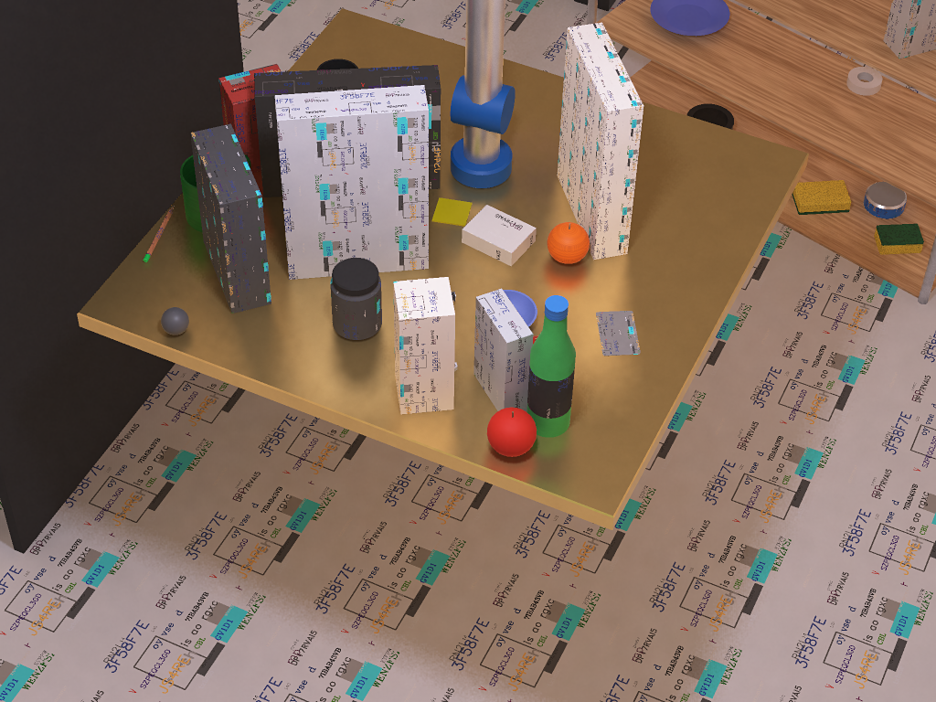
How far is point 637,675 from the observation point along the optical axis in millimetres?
3096

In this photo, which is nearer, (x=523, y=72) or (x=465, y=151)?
(x=465, y=151)

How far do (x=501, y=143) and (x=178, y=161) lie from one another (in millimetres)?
692

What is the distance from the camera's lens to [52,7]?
2755mm

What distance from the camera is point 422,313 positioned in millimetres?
2423

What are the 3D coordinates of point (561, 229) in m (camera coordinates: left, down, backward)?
(-0.138, -0.178, -2.729)

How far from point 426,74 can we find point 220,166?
361mm

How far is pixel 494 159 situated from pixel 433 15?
1.53 meters

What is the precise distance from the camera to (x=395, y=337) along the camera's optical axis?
252.3cm

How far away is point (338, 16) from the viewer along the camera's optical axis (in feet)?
10.36

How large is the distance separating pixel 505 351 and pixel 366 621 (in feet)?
2.87

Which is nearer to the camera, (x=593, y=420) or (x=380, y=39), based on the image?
(x=593, y=420)

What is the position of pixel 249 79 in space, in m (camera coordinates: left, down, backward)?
(0.330, -0.410, -2.813)

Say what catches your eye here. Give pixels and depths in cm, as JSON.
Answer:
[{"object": "pencil", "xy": [158, 235], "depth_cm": 277.8}, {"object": "card", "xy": [618, 333], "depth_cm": 266.5}]

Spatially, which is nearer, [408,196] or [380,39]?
[408,196]

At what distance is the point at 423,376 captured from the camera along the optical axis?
250.3cm

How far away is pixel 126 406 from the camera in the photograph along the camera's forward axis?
11.228 feet

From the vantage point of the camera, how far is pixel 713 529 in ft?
10.84
